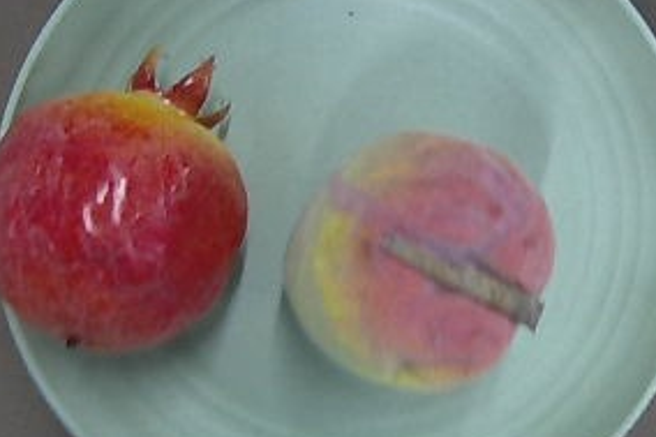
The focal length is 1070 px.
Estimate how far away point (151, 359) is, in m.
0.363
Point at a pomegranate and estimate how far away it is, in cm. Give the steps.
Pixel: (109, 218)
Edges: (67, 99), (177, 333)
Size in the image = sqrt((177 - 67)^2 + (333 - 99)^2) = 259 px
Physical size ≈ 7.6 cm
Depth = focal length * physical size / size in the image = 1070 * 7.6 / 259 = 31.4 cm
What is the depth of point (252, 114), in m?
0.364
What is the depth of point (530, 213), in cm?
31.8
